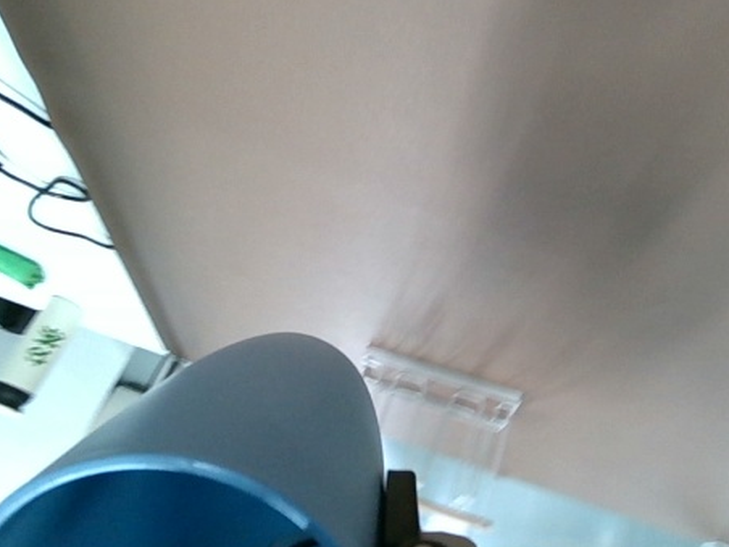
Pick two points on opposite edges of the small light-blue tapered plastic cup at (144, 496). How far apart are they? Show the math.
Physical span ≈ 7.0 cm
Opposite edges: (10, 496), (380, 497)
Span in the image = √((380 - 10)² + (497 - 496)²) = 370 px
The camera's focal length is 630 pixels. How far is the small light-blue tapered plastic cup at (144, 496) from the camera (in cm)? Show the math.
Depth = focal length · physical span / span in the image = 630 · 7.0 / 370 = 11.9 cm
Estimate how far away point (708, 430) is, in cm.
79.8
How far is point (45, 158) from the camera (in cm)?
69.0
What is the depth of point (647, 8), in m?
0.350
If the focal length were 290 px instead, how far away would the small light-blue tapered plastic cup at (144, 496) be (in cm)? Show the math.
Depth = focal length · physical span / span in the image = 290 · 7.0 / 370 = 5.5 cm
